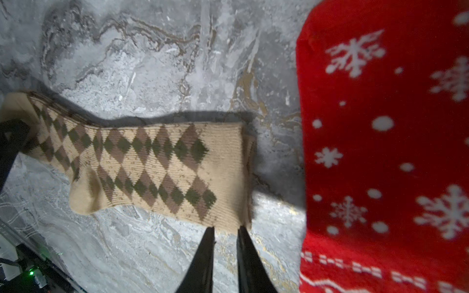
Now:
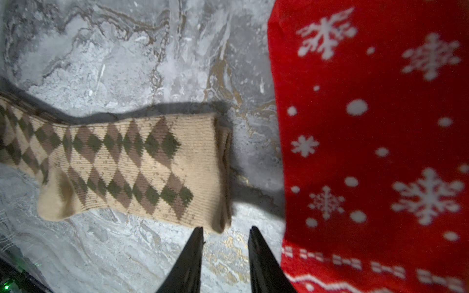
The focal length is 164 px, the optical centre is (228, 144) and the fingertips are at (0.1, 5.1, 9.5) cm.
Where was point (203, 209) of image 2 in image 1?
[226, 211]
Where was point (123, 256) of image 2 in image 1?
[143, 251]
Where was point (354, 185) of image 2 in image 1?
[377, 197]
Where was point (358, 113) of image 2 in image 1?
[384, 129]
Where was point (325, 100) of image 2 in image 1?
[351, 115]
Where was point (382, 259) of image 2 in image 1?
[403, 269]
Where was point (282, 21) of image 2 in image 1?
[312, 40]
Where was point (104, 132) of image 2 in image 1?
[133, 135]
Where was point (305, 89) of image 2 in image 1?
[331, 104]
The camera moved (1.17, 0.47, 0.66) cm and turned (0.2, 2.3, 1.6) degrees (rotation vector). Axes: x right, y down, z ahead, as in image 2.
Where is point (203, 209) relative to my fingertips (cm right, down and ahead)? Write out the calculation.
In image 1: (226, 211)
Lens distortion: small
With the camera's turn undone = (226, 211) rotated by (-0.2, -2.3, -1.6) degrees = (221, 212)
Disparity in x = 221 - 203 = 18 px
Pixels from centre = 221 - 228 = -7 px
Depth = (focal length · move right - pixels from centre · move ahead) / disparity = (164 · 1.17 - (-7) · 0.66) / 18 = (191.88 - (-4.62)) / 18 = 196.5 / 18 = 10.9 cm
Right of the camera ≈ -1.6 cm
Down from the camera ≈ 4.0 cm
Offset = (right, down, depth) - fingertips = (-1.6, 4.0, 10.9) - (0.1, 5.1, 9.5) = (-1.7, -1.1, 1.4) cm
Between the fingers? no
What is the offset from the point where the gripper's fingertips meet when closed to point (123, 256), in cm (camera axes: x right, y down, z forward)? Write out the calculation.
In image 1: (143, 251)
Lens distortion: small
With the camera's turn undone = (143, 251) rotated by (-0.2, -2.3, -1.6) degrees = (137, 257)
Disparity in x = 137 - 123 = 14 px
Pixels from centre = 137 - 228 = -91 px
Depth = (focal length · move right - pixels from centre · move ahead) / disparity = (164 · 1.17 - (-91) · 0.66) / 14 = (191.88 - (-60.06)) / 14 = 251.94 / 14 = 18.0 cm
Right of the camera ≈ -11.5 cm
Down from the camera ≈ 11.5 cm
Offset = (right, down, depth) - fingertips = (-11.5, 11.5, 18.0) - (0.1, 5.1, 9.5) = (-11.6, 6.4, 8.5) cm
Between the fingers? no
